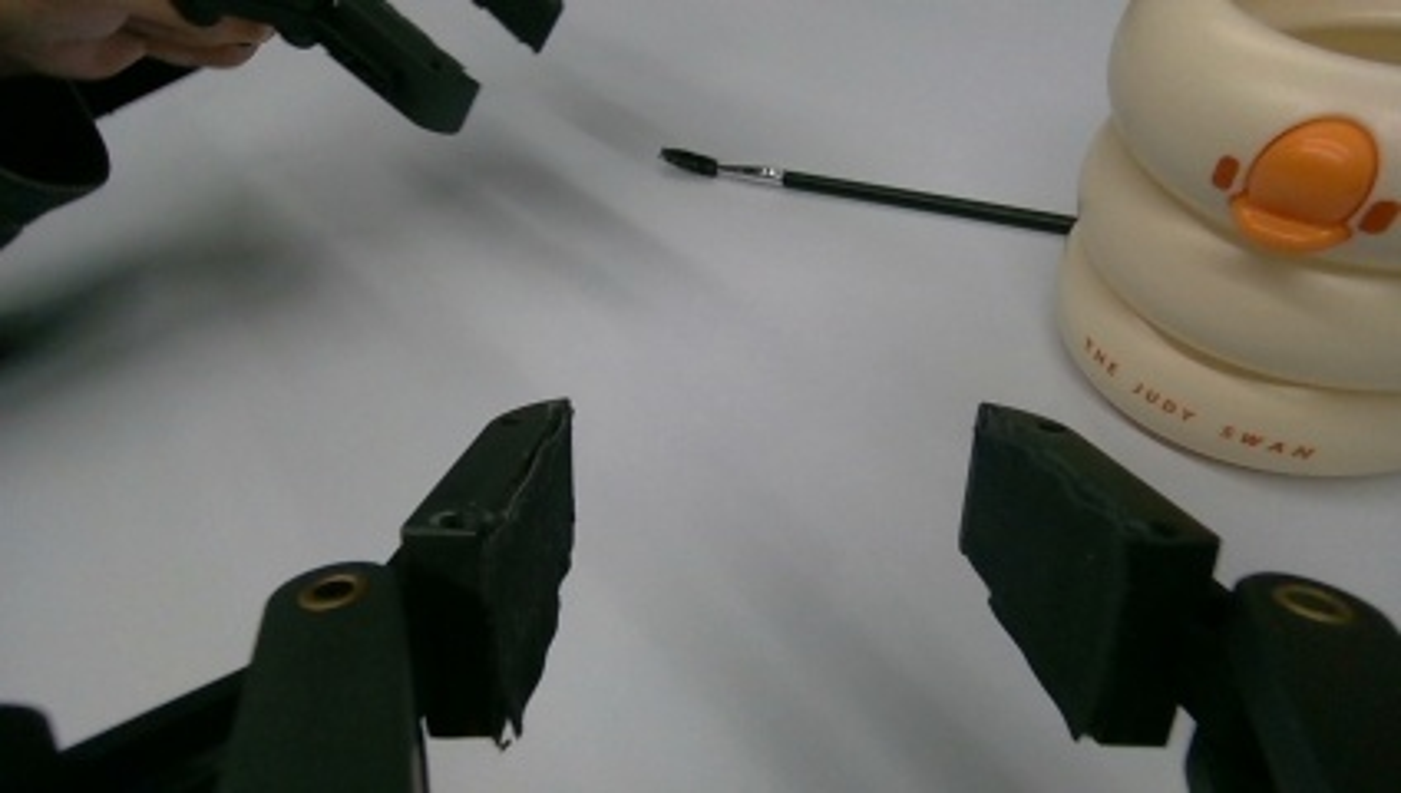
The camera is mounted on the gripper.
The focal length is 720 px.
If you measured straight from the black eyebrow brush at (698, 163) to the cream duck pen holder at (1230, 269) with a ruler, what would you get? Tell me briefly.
Somewhere around 19.8 cm.

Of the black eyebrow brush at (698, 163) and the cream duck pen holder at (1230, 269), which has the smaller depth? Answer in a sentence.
The cream duck pen holder is closer.

